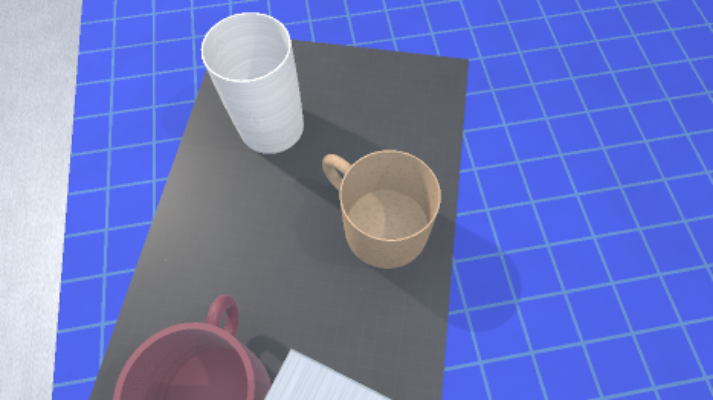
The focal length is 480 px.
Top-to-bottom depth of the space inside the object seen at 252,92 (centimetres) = 11
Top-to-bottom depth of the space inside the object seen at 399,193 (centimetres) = 7
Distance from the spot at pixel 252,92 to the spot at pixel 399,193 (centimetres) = 16
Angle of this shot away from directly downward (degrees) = 25
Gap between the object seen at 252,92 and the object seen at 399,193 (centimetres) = 5
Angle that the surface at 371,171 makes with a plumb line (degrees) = 1
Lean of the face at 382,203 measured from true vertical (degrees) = 90
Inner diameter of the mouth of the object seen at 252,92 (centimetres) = 7
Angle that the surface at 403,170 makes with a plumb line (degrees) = 1
